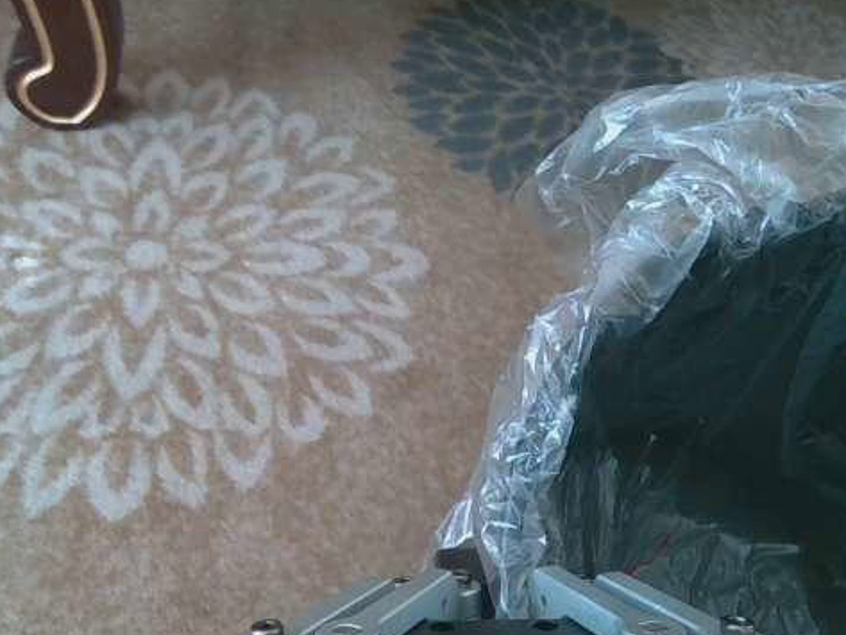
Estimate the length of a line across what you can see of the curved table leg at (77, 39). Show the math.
Actual size ≈ 8.8 cm
Edge pixels: (15, 45), (120, 36)
Apparent size = √((120 − 15)² + (45 − 36)²) = 105 px
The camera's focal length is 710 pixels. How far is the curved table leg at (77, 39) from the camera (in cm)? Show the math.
Distance from the camera = focal length × actual size / apparent size = 710 × 8.8 / 105 = 59.5 cm
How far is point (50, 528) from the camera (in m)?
0.449
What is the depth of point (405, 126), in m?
0.696
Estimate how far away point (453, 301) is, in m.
0.600
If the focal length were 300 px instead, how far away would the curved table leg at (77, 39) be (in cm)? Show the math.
Distance from the camera = focal length × actual size / apparent size = 300 × 8.8 / 105 = 25.1 cm
